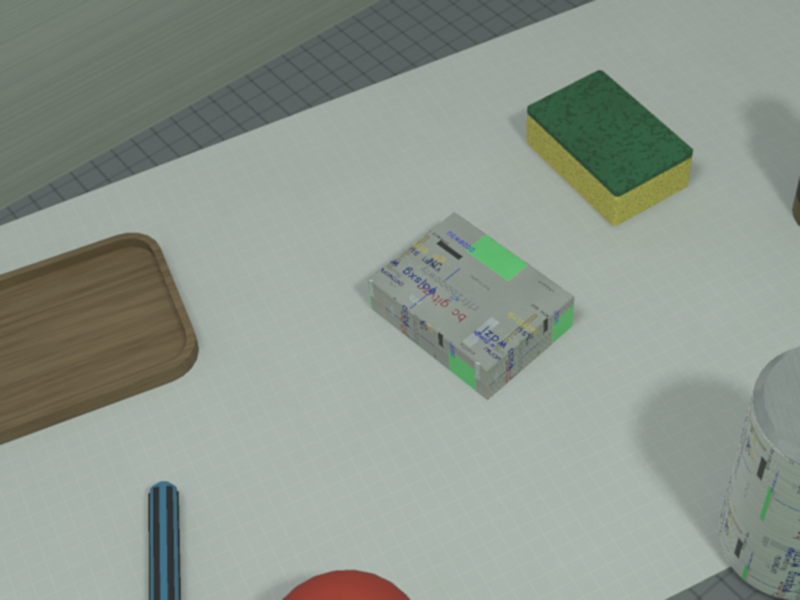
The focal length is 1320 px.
Which is nearest the camera out of the point at (389, 161) and the box at pixel (471, 304)?
Answer:
the box at pixel (471, 304)
Which is nearest the camera out of the sponge at pixel (608, 147) and the point at (296, 531)?
Answer:
the point at (296, 531)
Which is nearest the camera out of the point at (687, 579) and the point at (575, 10)?
Answer:
the point at (687, 579)
